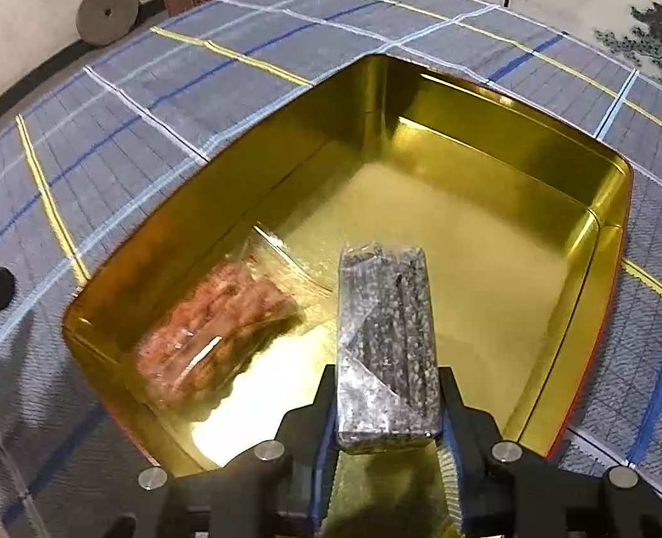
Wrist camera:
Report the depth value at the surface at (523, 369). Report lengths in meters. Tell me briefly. The z-distance from the camera to the surface at (523, 369) is 0.156 m.
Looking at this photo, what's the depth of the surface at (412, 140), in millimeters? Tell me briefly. The distance from the camera to the surface at (412, 140) is 243 mm.
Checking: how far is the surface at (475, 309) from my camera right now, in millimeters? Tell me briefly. The distance between the lens and the surface at (475, 309) is 175 mm.
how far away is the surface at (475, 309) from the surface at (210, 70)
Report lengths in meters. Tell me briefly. The surface at (475, 309) lies at a distance from the surface at (210, 70) of about 0.316 m.
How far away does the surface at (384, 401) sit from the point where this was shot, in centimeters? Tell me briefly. In camera coordinates, the surface at (384, 401) has a depth of 9.6 cm.
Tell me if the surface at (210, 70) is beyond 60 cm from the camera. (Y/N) N.
